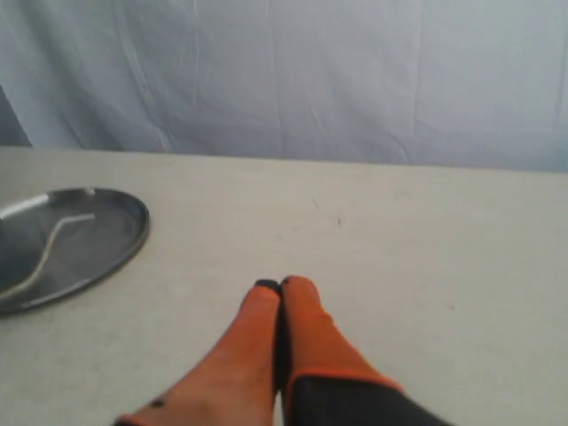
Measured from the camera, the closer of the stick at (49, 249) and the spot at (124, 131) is the stick at (49, 249).
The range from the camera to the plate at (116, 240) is 0.538 m.
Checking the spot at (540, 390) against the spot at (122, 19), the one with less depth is the spot at (540, 390).
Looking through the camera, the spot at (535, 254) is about 0.475 m away.
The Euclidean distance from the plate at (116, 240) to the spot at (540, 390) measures 0.457 m.
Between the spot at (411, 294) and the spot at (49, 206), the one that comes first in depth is the spot at (411, 294).
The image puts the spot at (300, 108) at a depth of 0.772 m.
